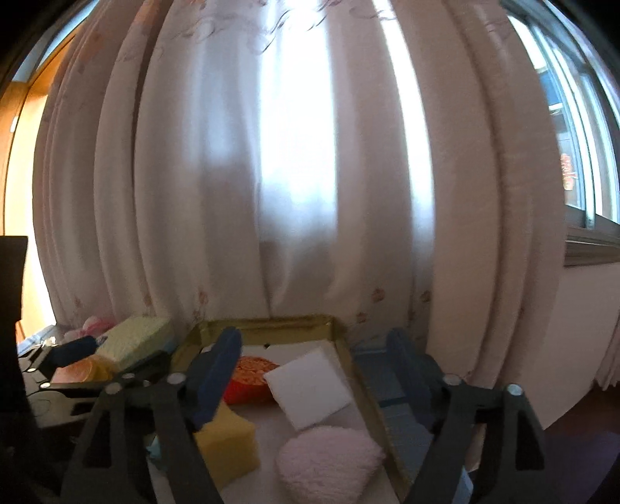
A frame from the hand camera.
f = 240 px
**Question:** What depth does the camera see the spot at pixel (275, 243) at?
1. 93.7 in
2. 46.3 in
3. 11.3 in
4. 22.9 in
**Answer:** 3

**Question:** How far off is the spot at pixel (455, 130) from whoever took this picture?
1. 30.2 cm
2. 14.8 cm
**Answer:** 2

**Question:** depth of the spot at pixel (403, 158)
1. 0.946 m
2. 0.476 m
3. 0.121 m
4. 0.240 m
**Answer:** 4

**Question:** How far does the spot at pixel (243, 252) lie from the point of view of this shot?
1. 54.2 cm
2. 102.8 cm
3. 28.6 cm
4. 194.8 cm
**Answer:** 3

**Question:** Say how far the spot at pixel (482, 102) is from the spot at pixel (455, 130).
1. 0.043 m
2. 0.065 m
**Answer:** 1

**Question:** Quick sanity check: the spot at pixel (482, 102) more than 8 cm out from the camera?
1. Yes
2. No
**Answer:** 1

